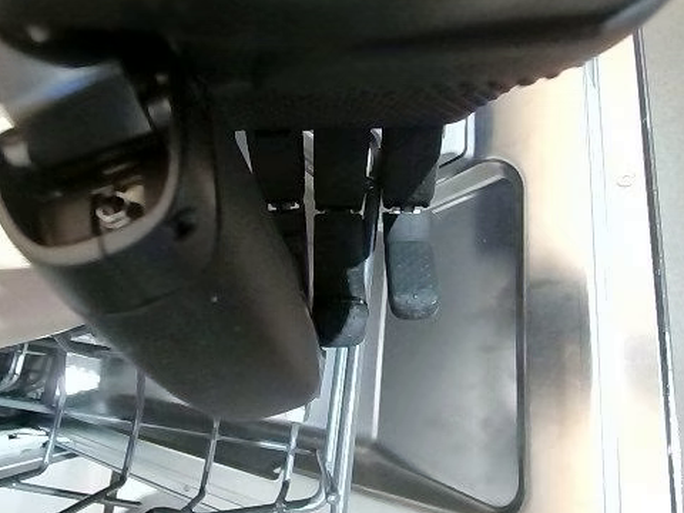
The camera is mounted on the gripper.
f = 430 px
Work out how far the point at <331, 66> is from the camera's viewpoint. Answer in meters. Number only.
0.056
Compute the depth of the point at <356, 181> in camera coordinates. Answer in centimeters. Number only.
13.2
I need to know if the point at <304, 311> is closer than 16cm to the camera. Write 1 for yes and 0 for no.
1
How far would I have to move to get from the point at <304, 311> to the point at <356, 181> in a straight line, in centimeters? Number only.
5.4
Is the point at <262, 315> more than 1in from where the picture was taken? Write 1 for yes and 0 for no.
1
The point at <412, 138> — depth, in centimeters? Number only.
11.9
